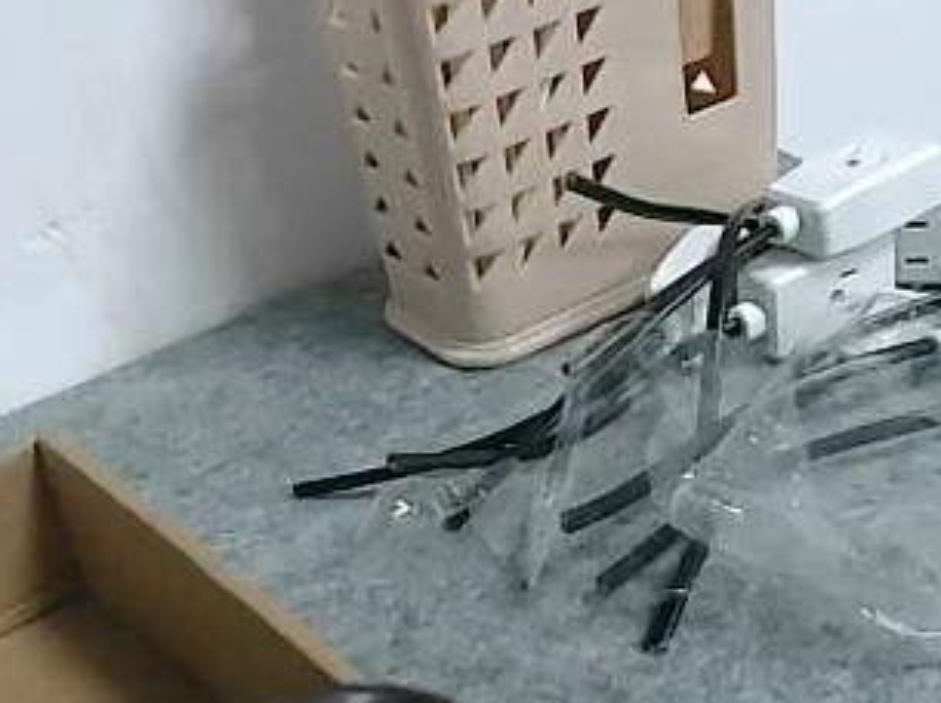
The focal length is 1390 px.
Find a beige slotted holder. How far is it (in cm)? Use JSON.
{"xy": [544, 41], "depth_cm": 41.6}
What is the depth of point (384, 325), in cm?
49.5
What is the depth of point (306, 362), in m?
0.480
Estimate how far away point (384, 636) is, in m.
0.341
